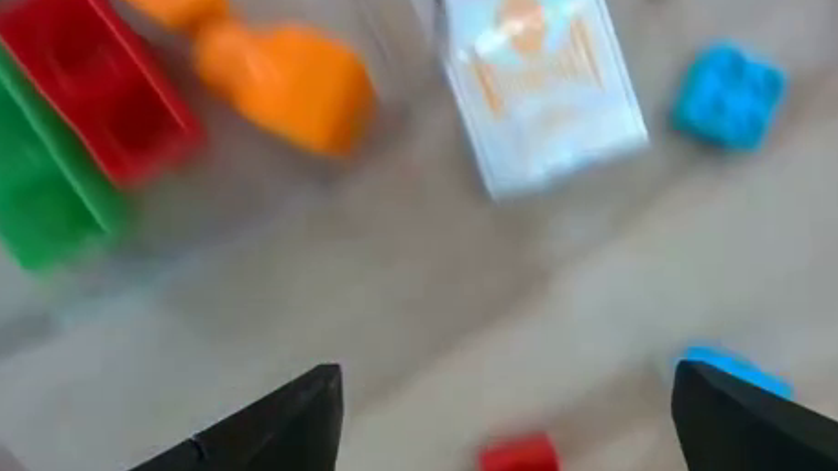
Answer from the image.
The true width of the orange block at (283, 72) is 3 cm.
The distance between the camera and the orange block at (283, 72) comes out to 17 cm.
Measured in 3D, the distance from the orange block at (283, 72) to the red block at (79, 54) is 8 cm.
